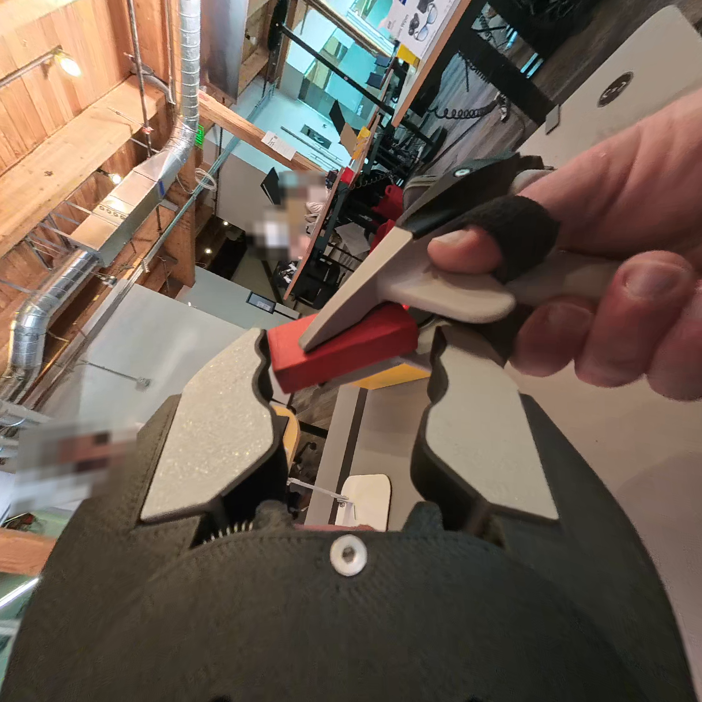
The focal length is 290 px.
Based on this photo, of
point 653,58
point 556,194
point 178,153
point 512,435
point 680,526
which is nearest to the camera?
point 512,435

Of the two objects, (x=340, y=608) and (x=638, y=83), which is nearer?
(x=340, y=608)

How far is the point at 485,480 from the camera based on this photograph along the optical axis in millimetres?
64

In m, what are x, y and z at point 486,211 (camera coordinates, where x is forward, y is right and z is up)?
(0.109, 0.050, 0.052)

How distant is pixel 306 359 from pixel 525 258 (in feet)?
0.30

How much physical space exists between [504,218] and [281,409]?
0.42 m

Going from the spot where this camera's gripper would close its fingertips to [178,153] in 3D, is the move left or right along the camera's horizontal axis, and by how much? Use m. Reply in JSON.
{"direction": "left", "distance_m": 2.153}

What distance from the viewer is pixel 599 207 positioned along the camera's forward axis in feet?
0.35

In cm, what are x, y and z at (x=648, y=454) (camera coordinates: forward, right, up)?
(19.8, 20.0, -7.0)

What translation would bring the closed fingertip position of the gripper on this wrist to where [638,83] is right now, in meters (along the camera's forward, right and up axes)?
(0.180, 0.315, 0.283)

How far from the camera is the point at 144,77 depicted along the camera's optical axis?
3533 millimetres

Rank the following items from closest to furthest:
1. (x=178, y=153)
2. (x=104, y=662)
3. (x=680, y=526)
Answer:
(x=104, y=662), (x=680, y=526), (x=178, y=153)

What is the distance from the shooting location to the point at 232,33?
329.8 centimetres

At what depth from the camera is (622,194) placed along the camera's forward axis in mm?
105

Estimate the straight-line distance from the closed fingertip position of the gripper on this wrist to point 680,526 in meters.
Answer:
0.23

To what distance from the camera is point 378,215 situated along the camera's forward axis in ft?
11.03

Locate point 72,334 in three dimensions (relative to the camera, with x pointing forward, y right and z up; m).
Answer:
(3.624, -3.426, 0.200)

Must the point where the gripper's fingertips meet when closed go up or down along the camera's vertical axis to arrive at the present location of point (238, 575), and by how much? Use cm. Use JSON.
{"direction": "down", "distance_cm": 4.6}

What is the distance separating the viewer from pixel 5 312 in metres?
3.22

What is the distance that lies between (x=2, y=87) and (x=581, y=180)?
4.12m

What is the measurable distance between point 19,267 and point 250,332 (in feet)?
15.50

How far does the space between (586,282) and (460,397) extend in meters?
0.08

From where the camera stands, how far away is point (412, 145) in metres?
3.98

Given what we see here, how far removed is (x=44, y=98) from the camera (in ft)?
8.73

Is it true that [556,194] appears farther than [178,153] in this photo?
No

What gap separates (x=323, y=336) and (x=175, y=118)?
17.138ft

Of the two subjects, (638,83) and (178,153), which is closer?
(638,83)
